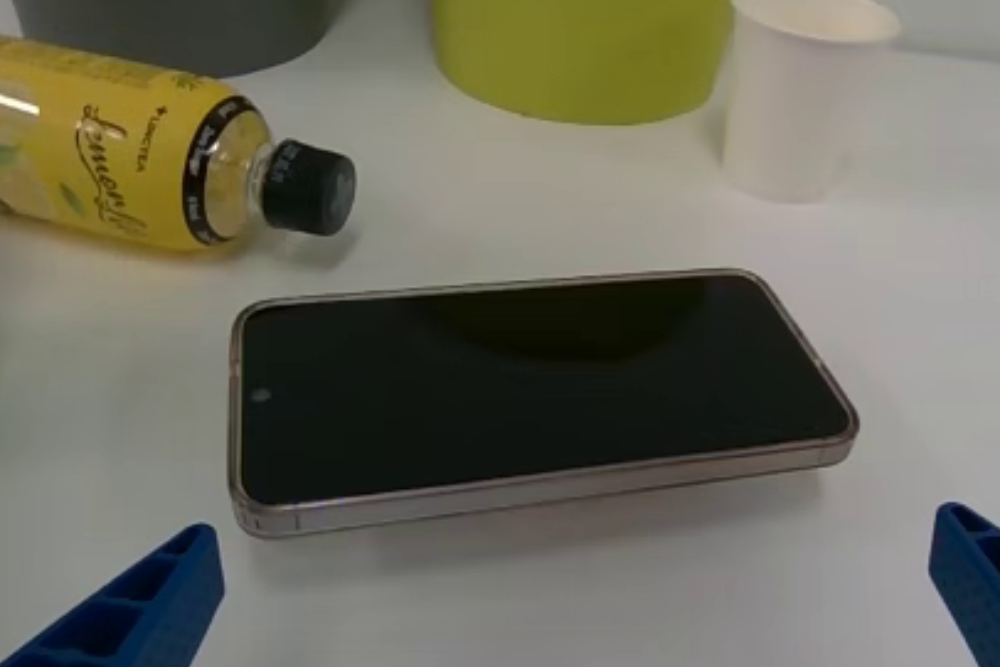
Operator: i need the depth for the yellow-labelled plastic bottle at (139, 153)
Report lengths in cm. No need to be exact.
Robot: 32 cm
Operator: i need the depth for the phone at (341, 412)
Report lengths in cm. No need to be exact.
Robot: 24 cm
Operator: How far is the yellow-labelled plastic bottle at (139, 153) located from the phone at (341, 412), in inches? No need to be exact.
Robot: 5 in
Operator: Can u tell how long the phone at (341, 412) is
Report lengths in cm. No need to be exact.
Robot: 16 cm
